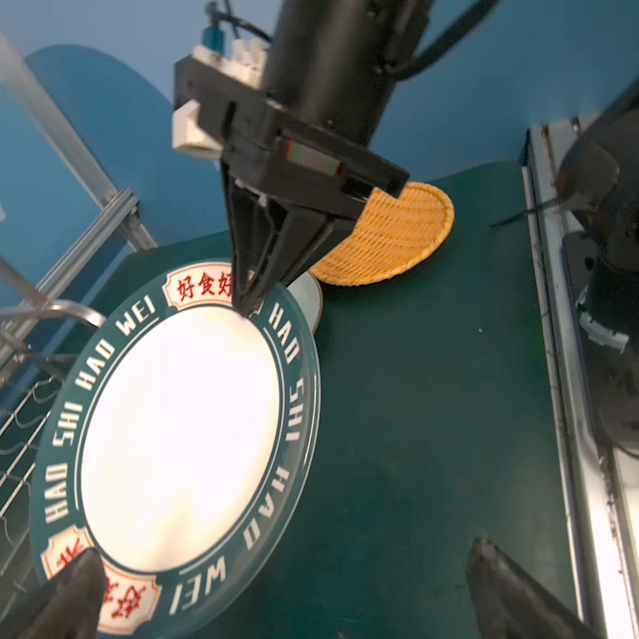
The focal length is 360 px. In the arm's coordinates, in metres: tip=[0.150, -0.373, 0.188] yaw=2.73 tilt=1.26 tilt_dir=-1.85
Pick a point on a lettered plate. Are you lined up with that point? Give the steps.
Lettered plate: at (179, 433)
Going straight down, the gripper lands: below the picture
Offset right in the picture ≈ -0.085 m
Offset up in the picture ≈ 0.079 m
Picture right, in the arm's axes = (cos(yaw), sin(yaw)) = (cos(2.73), sin(2.73)) = (-0.916, 0.400)
Picture up, in the arm's axes = (-sin(yaw), cos(yaw)) = (-0.400, -0.916)
Move = offset right × picture right + offset up × picture up = -0.085 × (-0.916, 0.400) + 0.079 × (-0.400, -0.916) = (0.046, -0.106) m
Target = tip + move = (0.150, -0.373) + (0.046, -0.106) = (0.196, -0.479) m
Distance to move = √(0.046² + (-0.106)²) = 0.116 m
Lined up (within 0.02 m)? 0.116 ≥ 0.02, so no
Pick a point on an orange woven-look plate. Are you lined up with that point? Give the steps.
Orange woven-look plate: at (403, 227)
Going straight down, the gripper lands: below the picture
Offset right in the picture ≈ 0.090 m
Offset up in the picture ≈ 0.360 m
Picture right, in the arm's axes = (cos(yaw), sin(yaw)) = (cos(2.73), sin(2.73)) = (-0.916, 0.400)
Picture up, in the arm's axes = (-sin(yaw), cos(yaw)) = (-0.400, -0.916)
Move = offset right × picture right + offset up × picture up = 0.090 × (-0.916, 0.400) + 0.360 × (-0.400, -0.916) = (-0.226, -0.294) m
Target = tip + move = (0.150, -0.373) + (-0.226, -0.294) = (-0.076, -0.667) m
Distance to move = √((-0.226)² + (-0.294)²) = 0.371 m
Lined up (within 0.02 m)? 0.371 ≥ 0.02, so no
